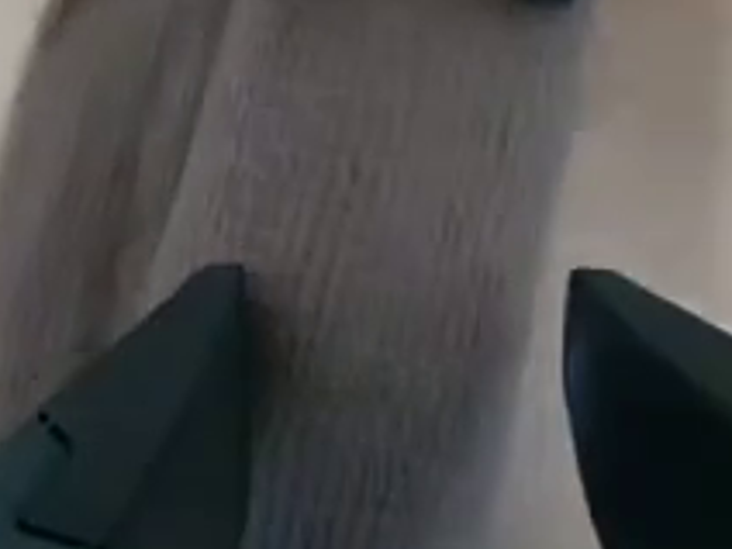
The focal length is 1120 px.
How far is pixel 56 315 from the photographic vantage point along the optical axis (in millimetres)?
147

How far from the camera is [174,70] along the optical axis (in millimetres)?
155

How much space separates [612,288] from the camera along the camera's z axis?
0.335ft

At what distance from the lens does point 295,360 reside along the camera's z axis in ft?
0.369

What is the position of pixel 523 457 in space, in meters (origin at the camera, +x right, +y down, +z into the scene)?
(0.020, 0.023, 0.151)

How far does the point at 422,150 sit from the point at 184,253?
2.7cm

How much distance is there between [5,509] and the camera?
0.206 feet

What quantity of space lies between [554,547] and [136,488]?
3.73 inches

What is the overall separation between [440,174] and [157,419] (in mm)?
51

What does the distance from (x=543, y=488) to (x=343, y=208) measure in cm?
5.6

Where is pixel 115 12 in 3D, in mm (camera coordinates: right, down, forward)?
(-36, -37, 156)

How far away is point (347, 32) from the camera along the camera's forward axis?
0.117 meters

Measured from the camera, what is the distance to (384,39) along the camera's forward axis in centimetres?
11.7

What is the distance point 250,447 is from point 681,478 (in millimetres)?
39

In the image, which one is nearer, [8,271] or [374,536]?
[374,536]

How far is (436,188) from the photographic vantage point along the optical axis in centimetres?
11.6

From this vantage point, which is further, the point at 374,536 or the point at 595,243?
the point at 595,243

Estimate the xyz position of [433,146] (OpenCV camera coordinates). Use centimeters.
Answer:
(0.7, -1.3, 11.6)

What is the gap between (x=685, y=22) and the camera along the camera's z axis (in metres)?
0.167
